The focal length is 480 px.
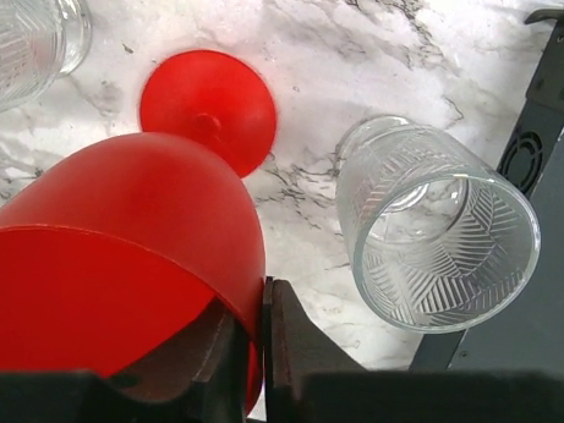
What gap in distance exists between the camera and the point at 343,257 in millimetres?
303

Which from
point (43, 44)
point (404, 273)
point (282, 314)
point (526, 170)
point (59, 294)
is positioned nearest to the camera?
point (282, 314)

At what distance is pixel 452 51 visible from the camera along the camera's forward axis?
0.255m

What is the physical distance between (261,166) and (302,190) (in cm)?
2.8

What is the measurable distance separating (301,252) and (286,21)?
0.439 ft

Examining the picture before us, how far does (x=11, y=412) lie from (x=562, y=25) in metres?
0.284

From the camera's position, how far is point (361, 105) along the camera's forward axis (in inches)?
10.45

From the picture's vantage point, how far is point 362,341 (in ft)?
1.076

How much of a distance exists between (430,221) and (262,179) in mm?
103

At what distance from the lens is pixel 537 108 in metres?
0.251

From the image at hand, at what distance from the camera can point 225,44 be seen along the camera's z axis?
25.2 centimetres

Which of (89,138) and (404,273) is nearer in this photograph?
(404,273)

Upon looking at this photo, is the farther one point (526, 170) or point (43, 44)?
point (526, 170)

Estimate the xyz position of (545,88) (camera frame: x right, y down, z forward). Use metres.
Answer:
(0.135, -0.063, 0.247)

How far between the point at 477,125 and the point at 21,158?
260mm

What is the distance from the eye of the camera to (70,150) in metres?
0.273

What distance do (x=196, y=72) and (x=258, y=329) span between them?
0.573 feet

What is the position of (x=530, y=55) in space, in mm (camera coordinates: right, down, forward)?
(132, -83, 255)

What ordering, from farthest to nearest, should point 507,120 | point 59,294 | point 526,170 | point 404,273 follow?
point 507,120 → point 526,170 → point 404,273 → point 59,294

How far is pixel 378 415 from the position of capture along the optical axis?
0.104 feet

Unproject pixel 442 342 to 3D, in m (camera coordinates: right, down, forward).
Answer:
(0.100, 0.082, 0.295)

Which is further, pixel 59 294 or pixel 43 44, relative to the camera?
pixel 43 44

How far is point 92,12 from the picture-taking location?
0.805 feet
